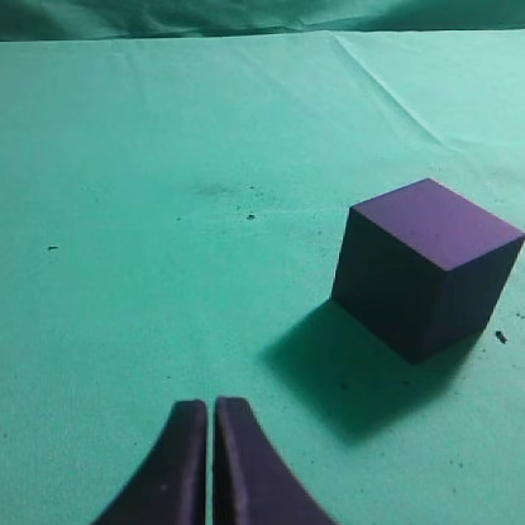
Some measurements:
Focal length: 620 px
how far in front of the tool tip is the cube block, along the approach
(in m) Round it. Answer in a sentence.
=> In the pointing direction, the distance still to close between the jaws and the cube block is 0.16 m.
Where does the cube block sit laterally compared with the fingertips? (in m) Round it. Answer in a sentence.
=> The left-right offset of the cube block with respect to the end effector is 0.10 m to the right.
